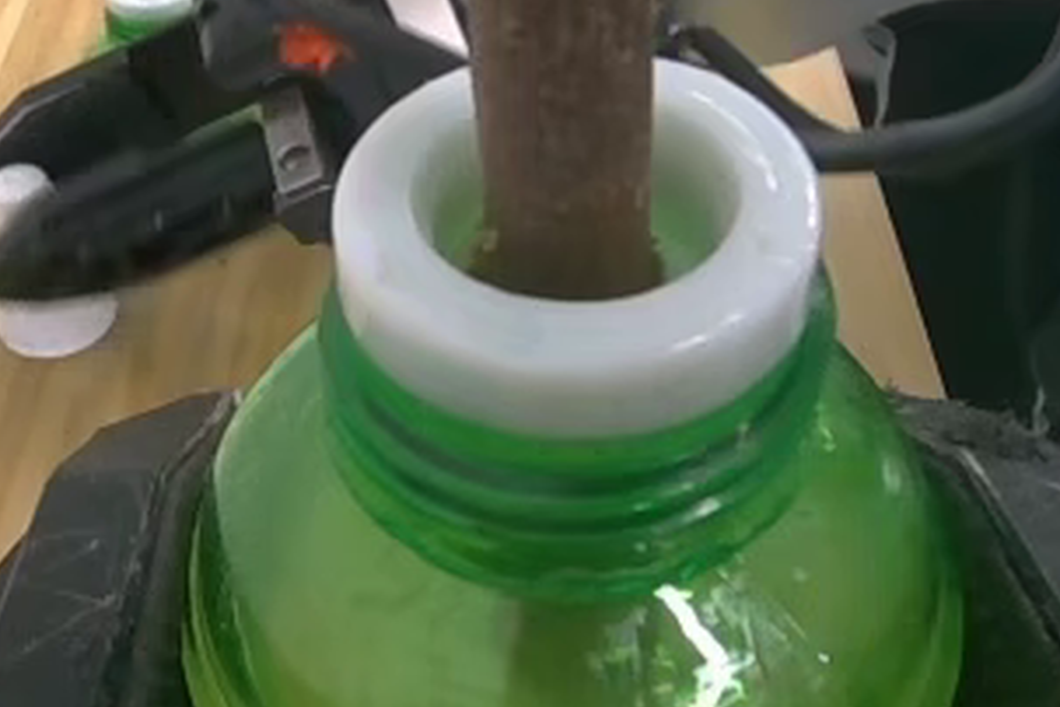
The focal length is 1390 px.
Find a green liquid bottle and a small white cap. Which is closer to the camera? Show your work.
Green liquid bottle: at (578, 621), depth ≈ 6.4 cm
Small white cap: at (33, 327), depth ≈ 30.4 cm
Comparison: 6.4 < 30.4
Answer: green liquid bottle
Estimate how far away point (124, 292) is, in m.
0.325
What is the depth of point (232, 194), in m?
0.268
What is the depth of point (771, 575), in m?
0.066
